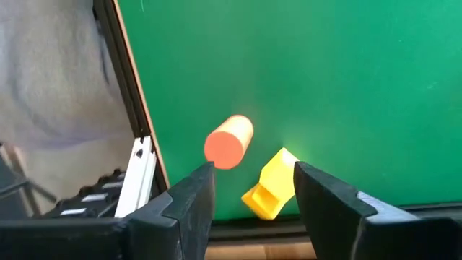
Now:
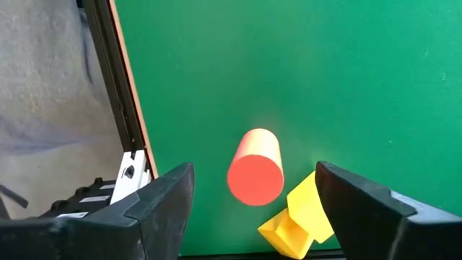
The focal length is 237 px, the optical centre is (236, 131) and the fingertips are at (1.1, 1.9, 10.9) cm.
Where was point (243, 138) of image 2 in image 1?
[225, 123]
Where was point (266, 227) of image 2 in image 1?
[246, 195]
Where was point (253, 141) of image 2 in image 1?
[228, 124]
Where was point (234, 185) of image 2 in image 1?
[209, 154]
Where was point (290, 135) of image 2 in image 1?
[263, 120]
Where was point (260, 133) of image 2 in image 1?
[238, 118]
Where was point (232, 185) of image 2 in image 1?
[207, 154]
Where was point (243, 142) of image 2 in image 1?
[222, 125]
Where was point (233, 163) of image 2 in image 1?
[208, 138]
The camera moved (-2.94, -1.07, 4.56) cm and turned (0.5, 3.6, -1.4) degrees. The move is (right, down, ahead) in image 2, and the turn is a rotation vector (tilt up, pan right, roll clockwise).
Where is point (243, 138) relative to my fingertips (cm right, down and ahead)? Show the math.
Same point in image 1: (225, 123)
Lens distortion: small
Corrected for the turn = (225, 123) rotated by (-0.5, -3.6, 1.4) degrees = (210, 125)
Shift in x = 210 - 243 = -33 px
Pixels from centre = 210 - 236 = -26 px
Depth = (focal length * move right - pixels from centre * move ahead) / shift = (237 * (-2.94) - (-26) * 4.56) / (-33) = (-696.78 - (-118.56)) / (-33) = -578.22 / (-33) = 17.5 cm
Right of the camera = (x - centre x) * depth / focal length = (243 - 236) * 17.5 / 237 = 0.5 cm
Down from the camera = (y - centre y) * depth / focal length = (138 - 131) * 17.5 / 237 = 0.5 cm
From the fingertips = (right, down, depth) - fingertips = (0.5, 0.5, 17.5) - (1.1, 1.9, 10.9) = (-0.6, -1.4, 6.6) cm
If I closed now, would that point be between the fingertips? no
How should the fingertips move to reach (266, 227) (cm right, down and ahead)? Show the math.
Same point in image 1: (246, 195)
Lens distortion: small
Corrected for the turn = (246, 195) rotated by (-0.5, -3.6, 1.4) degrees = (230, 197)
Shift in x = 230 - 266 = -36 px
Pixels from centre = 230 - 236 = -6 px
Depth = (focal length * move right - pixels from centre * move ahead) / shift = (237 * (-2.94) - (-6) * 4.56) / (-36) = (-696.78 - (-27.36)) / (-36) = -669.42 / (-36) = 18.6 cm
Right of the camera = (x - centre x) * depth / focal length = (266 - 236) * 18.6 / 237 = 2.4 cm
Down from the camera = (y - centre y) * depth / focal length = (227 - 131) * 18.6 / 237 = 7.5 cm
From the fingertips = (right, down, depth) - fingertips = (2.4, 7.5, 18.6) - (1.1, 1.9, 10.9) = (1.3, 5.6, 7.7) cm
If I closed now, would that point be between the fingertips? no
